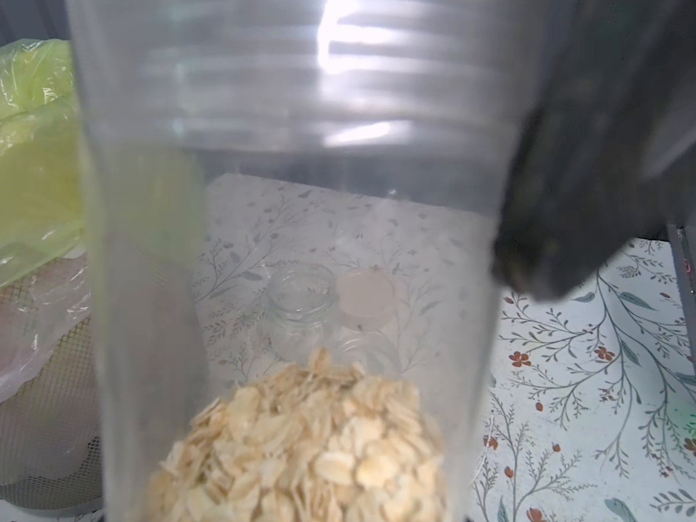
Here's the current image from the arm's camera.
Input: From where the camera stands, is pixel (x=42, y=113) or pixel (x=327, y=284) closer?
Output: Going with pixel (x=327, y=284).
Input: Please give distance of pixel (x=42, y=113) from pixel (x=327, y=284).
Output: 17.0 centimeters or so.
Input: I want to know how far pixel (x=73, y=506) is from pixel (x=623, y=273).
Output: Around 61.4 centimeters, point to point.
Input: Range to pixel (x=576, y=479)?
Output: 33.5 centimeters, roughly.
Input: How far does the camera sit from pixel (x=217, y=250)?
Output: Looks like 7.6 centimeters.
Input: Tell me how far it is between pixel (x=217, y=250) and pixel (x=576, y=479).
Output: Around 36.3 centimeters.
Input: Is it pixel (x=623, y=273) or pixel (x=47, y=466) that's closer to the camera?
Output: I'd say pixel (x=47, y=466).
